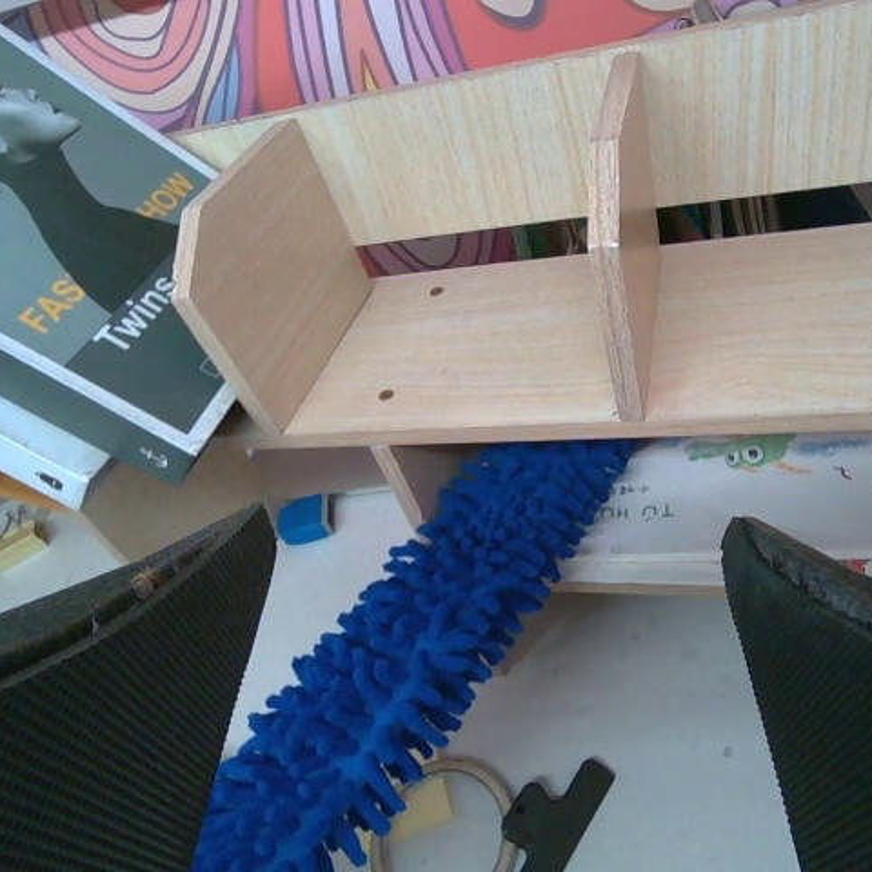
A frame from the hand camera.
### If the gripper moves 3 inches in the direction it points, is it still short of the spiral notebook at (798, 500), or not? Write 1 for yes and 0 for no.
1

### In this wrist-cam shot, is the spiral notebook at (798, 500) right of the fingers? Write 1 for yes and 0 for no.
1

